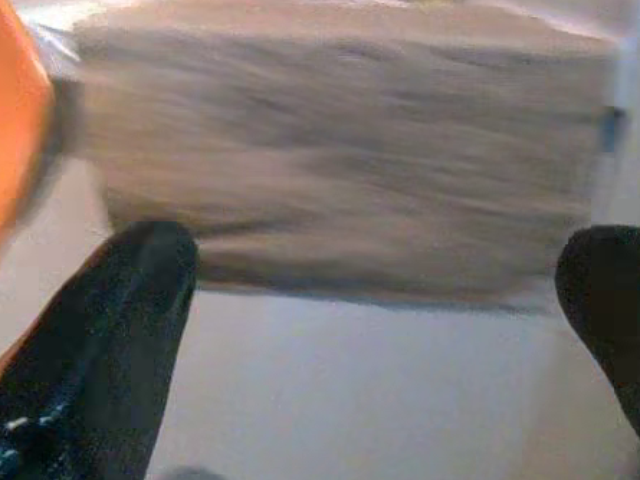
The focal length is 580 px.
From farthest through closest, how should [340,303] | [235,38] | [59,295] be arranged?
[340,303], [235,38], [59,295]

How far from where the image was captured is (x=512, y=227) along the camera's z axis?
0.392 meters

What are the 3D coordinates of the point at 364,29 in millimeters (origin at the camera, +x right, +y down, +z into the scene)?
(29, -137, 373)

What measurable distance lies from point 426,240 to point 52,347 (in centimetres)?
35.3

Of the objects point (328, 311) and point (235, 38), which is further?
point (328, 311)

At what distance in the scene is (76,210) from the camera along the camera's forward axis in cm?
42.1

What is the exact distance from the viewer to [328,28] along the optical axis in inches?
14.54

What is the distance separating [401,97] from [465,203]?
0.085 m

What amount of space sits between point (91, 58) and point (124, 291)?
32.4cm

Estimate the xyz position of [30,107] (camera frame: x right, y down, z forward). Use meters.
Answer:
(-0.103, -0.047, 0.208)

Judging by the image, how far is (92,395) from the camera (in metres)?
0.064

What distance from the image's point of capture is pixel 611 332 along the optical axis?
0.090 metres

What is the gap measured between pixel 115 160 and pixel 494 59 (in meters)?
0.244

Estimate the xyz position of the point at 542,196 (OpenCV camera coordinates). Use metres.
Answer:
(0.148, -0.029, 0.378)

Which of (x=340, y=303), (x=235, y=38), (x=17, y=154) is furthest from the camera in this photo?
(x=340, y=303)

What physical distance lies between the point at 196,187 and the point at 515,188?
210 millimetres

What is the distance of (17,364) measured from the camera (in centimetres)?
6.3

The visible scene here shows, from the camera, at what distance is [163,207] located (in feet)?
1.279

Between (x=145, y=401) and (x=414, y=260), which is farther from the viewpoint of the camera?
(x=414, y=260)

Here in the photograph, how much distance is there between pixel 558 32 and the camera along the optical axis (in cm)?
38.2

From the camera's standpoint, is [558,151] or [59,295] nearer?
[59,295]

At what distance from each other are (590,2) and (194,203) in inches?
11.98

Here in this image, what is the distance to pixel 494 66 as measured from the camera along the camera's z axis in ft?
1.114
